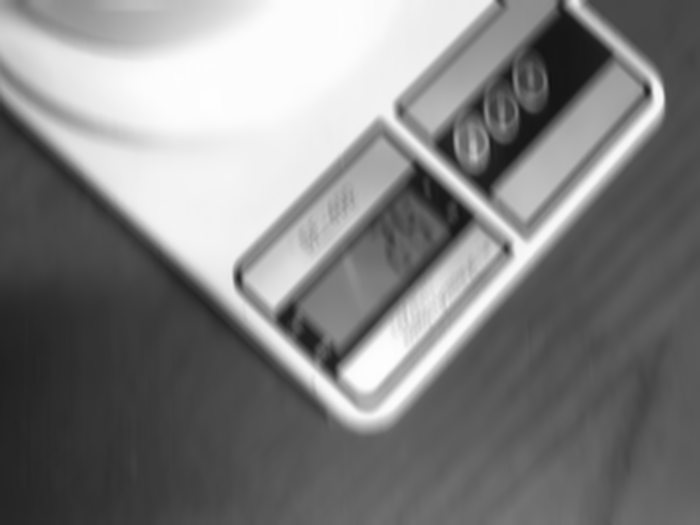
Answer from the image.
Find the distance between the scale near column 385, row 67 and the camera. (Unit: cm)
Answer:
26.7 centimetres
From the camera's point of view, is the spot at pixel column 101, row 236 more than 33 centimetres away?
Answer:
no
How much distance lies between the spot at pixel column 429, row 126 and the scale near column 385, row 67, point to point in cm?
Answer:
2.3 centimetres
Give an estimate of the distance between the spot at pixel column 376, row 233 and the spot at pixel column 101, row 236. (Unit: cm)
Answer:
8.6 centimetres
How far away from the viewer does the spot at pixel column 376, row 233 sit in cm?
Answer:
25.3 centimetres
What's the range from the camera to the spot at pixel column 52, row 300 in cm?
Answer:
24.8 centimetres
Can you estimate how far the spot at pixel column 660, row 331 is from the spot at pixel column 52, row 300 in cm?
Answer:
18.9 centimetres
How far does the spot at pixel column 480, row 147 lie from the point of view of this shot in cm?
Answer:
26.8 centimetres
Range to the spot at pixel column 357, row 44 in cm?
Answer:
25.9 centimetres
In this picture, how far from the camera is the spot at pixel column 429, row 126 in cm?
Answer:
26.5 centimetres
